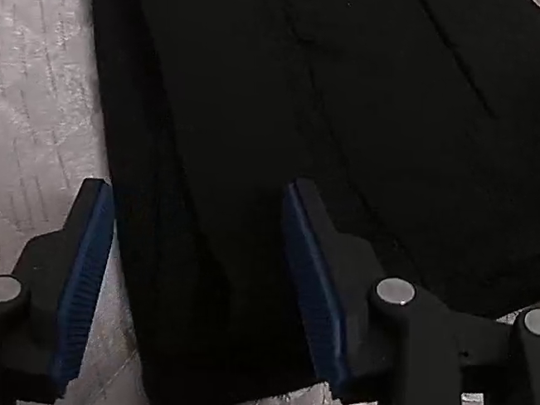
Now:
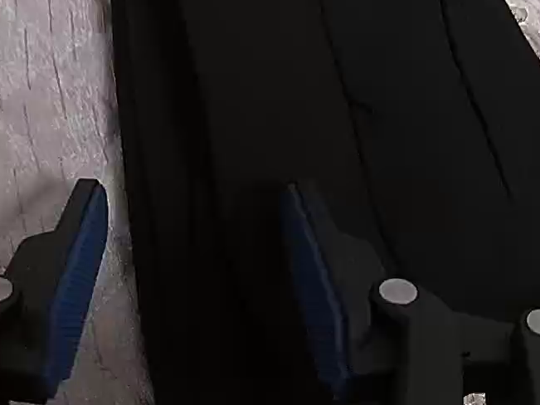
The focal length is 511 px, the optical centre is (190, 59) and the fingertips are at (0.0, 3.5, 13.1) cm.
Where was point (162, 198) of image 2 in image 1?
[133, 145]
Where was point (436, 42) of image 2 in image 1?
out of view
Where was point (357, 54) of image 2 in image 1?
[309, 7]
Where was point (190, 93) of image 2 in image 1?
[151, 56]
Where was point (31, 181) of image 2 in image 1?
[28, 148]
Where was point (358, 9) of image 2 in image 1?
out of view
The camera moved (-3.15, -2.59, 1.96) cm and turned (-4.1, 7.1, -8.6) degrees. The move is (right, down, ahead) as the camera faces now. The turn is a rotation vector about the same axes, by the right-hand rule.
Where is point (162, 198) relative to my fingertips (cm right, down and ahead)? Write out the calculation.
In image 1: (133, 145)
Lens distortion: small
With the camera's turn undone = (133, 145) rotated by (4.1, -7.1, 8.6) degrees = (59, 95)
Disparity in x = 59 - 162 = -103 px
Pixels from centre = 59 - 190 = -131 px
Depth = (focal length × move right - pixels from centre × move ahead) / disparity = (511 × (-3.15) - (-131) × 1.96) / (-103) = (-1609.65 - (-256.76)) / (-103) = -1352.89 / (-103) = 13.1 cm
Right of the camera = (x - centre x) × depth / focal length = (162 - 190) × 13.1 / 511 = -0.7 cm
Down from the camera = (y - centre y) × depth / focal length = (198 - 59) × 13.1 / 511 = 3.6 cm
Offset = (right, down, depth) - fingertips = (-0.7, 3.6, 13.1) - (0.0, 3.5, 13.1) = (-0.7, 0.1, 0.0) cm
Would closing now pinch that exact spot? yes
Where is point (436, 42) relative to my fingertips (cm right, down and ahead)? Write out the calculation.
In image 1: out of view, so can't triangulate
Depth ≈ 18.7 cm
Right of the camera ≈ 9.8 cm
Down from the camera ≈ -0.7 cm
Offset = (right, down, depth) - fingertips = (9.8, -0.7, 18.7) - (0.0, 3.5, 13.1) = (9.8, -4.2, 5.6) cm
Would closing now pinch that exact spot? no
